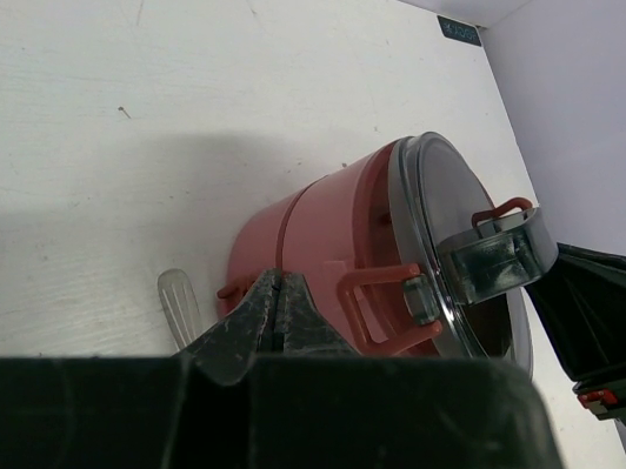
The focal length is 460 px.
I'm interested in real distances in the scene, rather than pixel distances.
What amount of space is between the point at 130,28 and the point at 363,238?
0.244 meters

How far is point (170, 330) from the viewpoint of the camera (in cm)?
29.5

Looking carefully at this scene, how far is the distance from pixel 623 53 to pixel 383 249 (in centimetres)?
62.1

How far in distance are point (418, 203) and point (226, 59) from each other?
9.58 inches

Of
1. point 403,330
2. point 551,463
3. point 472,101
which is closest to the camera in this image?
point 551,463

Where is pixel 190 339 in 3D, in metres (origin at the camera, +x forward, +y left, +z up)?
(0.302, 0.081, -0.069)

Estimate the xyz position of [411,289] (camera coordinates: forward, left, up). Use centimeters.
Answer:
(20.3, -4.3, -2.4)

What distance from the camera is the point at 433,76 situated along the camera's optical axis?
23.33 inches

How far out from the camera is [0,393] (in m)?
0.032

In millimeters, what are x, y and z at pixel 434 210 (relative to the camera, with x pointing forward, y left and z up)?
(228, -60, 12)

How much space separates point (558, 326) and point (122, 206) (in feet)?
0.880

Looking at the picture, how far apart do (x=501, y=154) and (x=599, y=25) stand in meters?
0.224

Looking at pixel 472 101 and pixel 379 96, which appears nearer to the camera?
pixel 379 96

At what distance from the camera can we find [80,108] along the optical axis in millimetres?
294

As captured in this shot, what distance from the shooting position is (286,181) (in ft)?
1.278

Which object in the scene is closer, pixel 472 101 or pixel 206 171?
pixel 206 171

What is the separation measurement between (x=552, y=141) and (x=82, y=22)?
662 millimetres

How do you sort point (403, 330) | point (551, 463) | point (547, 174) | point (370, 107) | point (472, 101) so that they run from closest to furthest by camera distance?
point (551, 463) → point (403, 330) → point (370, 107) → point (472, 101) → point (547, 174)

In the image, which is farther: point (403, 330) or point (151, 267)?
point (151, 267)

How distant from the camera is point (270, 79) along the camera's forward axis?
408 millimetres

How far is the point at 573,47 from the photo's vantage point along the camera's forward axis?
2.210ft

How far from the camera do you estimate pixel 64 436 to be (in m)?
0.030

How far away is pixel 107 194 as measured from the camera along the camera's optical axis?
0.955 ft
